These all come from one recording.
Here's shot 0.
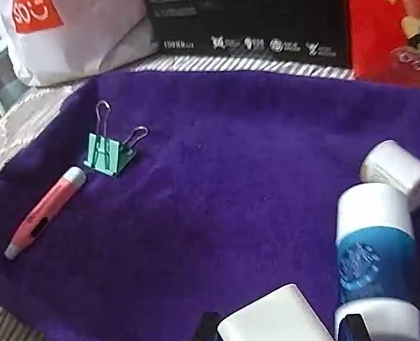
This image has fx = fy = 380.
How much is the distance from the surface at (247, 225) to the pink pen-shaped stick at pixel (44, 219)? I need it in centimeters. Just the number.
15.9
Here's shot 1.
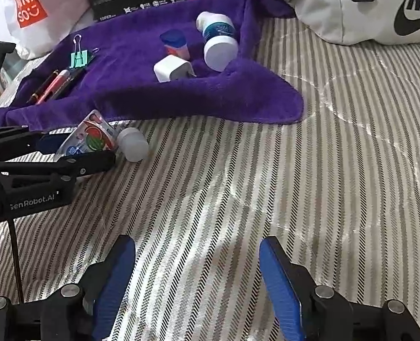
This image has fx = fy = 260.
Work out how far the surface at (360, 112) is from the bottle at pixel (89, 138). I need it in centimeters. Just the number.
23.3
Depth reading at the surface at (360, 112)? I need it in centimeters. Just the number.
19.0
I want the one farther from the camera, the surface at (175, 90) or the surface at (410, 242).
surface at (175, 90)
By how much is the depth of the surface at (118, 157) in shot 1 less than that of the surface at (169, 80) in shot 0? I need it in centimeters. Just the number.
8.6
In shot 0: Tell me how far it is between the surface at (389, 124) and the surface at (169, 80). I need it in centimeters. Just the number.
17.4
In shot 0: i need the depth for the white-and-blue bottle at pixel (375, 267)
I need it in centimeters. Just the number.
13.8
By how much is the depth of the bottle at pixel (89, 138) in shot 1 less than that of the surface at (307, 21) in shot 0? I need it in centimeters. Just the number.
9.4
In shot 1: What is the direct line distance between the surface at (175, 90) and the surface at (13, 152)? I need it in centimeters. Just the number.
15.3
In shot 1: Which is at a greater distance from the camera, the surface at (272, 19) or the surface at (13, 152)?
surface at (272, 19)
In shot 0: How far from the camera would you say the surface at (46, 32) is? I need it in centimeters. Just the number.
37.3
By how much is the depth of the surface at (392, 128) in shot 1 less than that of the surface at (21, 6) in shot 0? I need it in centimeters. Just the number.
18.1
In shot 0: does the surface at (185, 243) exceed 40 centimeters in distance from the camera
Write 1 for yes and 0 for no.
0
